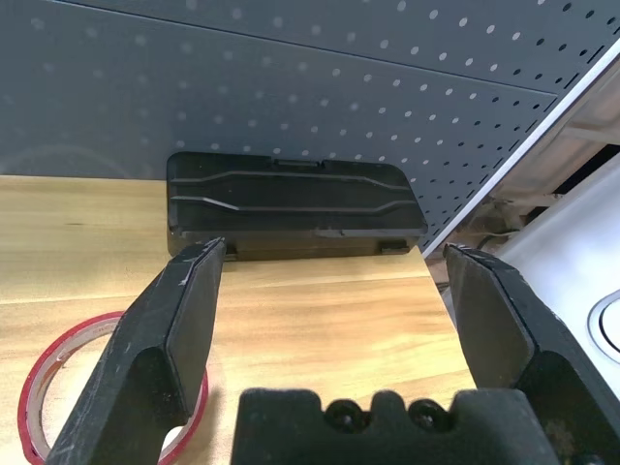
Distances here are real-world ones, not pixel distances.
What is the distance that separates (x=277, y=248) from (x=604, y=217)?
436mm

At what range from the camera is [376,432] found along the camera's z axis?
0.186 feet

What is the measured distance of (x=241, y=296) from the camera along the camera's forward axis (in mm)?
266

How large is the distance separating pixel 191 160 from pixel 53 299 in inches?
5.12

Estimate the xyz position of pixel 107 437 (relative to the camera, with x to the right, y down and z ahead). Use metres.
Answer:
(-0.033, 0.034, 0.063)

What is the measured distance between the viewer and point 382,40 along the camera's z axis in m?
0.256

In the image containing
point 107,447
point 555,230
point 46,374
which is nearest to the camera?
point 107,447

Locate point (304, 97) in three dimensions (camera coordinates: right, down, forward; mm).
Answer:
(2, -99, 278)

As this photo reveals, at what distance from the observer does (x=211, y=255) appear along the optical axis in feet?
0.373

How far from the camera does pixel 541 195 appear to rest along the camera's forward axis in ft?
3.840

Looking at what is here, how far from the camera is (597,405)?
0.065 metres

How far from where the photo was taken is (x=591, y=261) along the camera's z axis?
0.478m

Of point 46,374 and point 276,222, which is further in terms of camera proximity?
point 276,222

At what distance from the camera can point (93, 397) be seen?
0.223 ft

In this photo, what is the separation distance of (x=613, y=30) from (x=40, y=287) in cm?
45.3

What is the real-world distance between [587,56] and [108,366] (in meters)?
0.401

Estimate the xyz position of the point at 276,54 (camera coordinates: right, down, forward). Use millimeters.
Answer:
(-17, -116, 247)

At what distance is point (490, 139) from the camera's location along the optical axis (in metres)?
0.367

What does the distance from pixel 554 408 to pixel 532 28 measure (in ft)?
0.984

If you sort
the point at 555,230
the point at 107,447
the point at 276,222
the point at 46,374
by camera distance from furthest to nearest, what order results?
the point at 555,230 > the point at 276,222 > the point at 46,374 > the point at 107,447

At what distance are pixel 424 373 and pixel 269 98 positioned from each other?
0.222 m

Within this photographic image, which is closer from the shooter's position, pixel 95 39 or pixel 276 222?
pixel 95 39

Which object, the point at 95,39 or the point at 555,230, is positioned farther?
the point at 555,230
